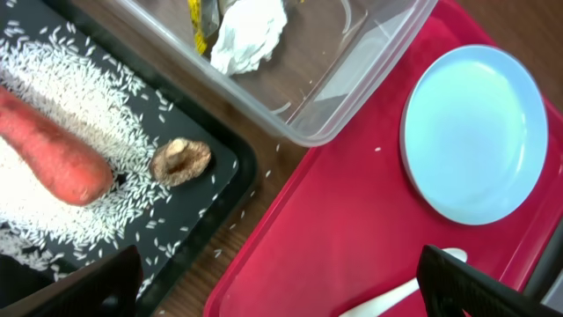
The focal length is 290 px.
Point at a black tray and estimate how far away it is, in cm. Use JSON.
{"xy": [190, 123], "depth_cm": 24.1}
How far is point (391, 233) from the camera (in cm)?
29.3
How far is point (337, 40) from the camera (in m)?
0.275
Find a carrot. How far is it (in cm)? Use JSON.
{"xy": [71, 170], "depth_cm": 18.6}
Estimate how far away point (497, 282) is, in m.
0.068
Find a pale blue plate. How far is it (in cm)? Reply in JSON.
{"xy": [473, 140], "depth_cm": 31.5}
